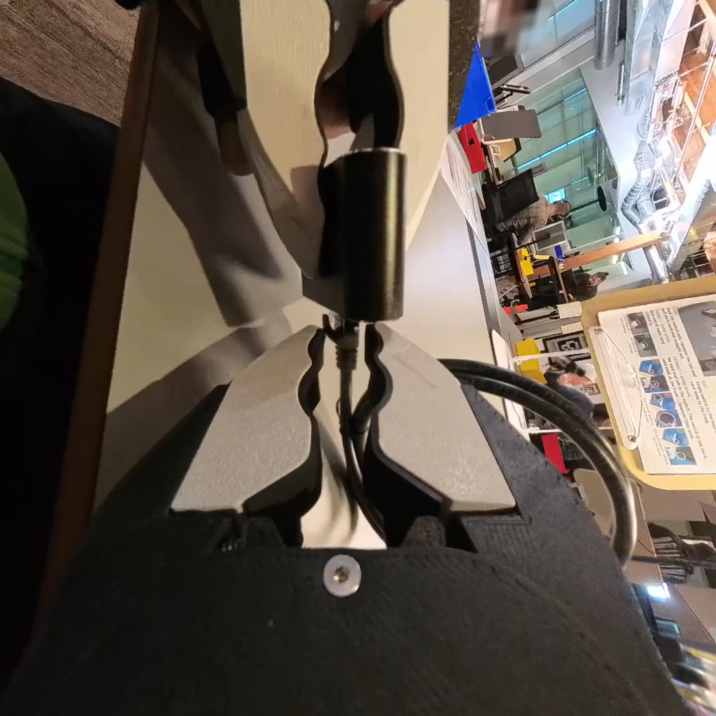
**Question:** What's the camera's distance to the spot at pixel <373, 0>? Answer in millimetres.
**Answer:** Approximately 117 millimetres

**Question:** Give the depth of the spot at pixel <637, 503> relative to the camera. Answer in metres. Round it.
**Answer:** Approximately 1.59 metres

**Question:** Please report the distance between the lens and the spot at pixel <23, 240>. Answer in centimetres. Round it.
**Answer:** Approximately 15 centimetres

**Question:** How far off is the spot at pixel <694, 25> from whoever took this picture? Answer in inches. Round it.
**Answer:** Approximately 160 inches

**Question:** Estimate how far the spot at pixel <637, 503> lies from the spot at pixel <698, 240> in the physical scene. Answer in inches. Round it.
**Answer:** Approximately 216 inches

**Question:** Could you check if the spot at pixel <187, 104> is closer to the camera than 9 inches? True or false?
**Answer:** True

